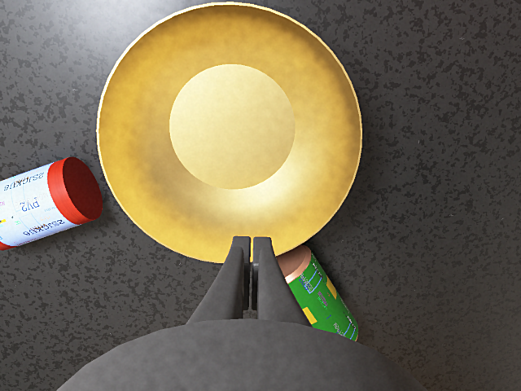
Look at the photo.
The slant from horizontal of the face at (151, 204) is 68°.
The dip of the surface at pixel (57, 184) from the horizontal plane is 31°.
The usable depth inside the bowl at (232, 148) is 7.7cm.
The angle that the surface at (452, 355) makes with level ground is 0°.
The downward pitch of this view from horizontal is 69°.
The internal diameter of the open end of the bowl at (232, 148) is 21.0cm.
